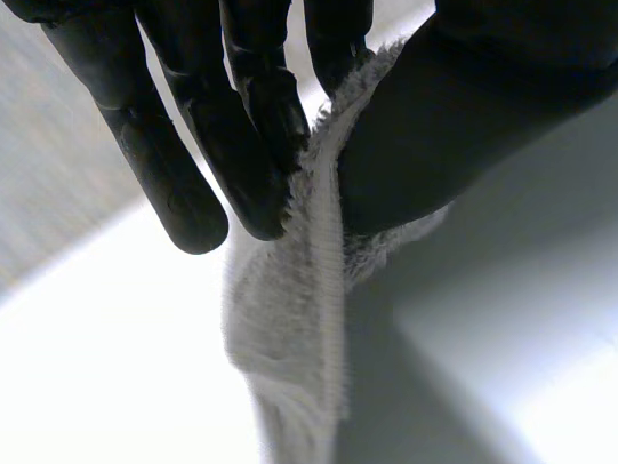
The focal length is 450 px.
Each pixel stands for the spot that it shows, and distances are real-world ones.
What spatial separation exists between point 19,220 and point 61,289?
0.442 feet

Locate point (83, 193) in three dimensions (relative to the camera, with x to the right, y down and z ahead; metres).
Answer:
(-0.320, -0.054, 0.645)

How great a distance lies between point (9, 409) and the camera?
40.0cm

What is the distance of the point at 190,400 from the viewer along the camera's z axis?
0.953 ft

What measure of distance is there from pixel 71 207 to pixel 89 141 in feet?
0.33

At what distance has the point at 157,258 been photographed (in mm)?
498

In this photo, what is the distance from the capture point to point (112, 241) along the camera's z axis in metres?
0.62

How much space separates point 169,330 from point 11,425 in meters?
0.16

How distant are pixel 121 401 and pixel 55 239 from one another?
1.361 ft

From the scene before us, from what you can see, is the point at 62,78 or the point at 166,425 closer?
the point at 166,425

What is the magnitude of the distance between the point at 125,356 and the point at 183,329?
5.9 centimetres

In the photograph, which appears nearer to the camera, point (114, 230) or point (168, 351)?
point (168, 351)

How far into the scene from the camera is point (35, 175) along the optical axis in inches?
24.21

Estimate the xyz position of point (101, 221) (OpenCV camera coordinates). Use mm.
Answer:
(-306, -16, 667)

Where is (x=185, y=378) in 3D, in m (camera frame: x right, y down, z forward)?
(-0.085, 0.102, 0.310)

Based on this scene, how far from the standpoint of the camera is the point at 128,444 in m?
0.29

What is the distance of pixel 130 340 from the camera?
0.39 m

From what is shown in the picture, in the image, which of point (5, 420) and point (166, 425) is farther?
point (5, 420)

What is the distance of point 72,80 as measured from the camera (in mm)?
593

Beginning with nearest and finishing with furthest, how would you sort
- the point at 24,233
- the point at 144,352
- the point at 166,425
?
the point at 166,425 → the point at 144,352 → the point at 24,233

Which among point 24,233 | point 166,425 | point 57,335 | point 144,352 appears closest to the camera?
point 166,425

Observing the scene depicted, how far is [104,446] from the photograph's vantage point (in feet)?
0.97

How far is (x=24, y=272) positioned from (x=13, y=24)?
1.078 feet
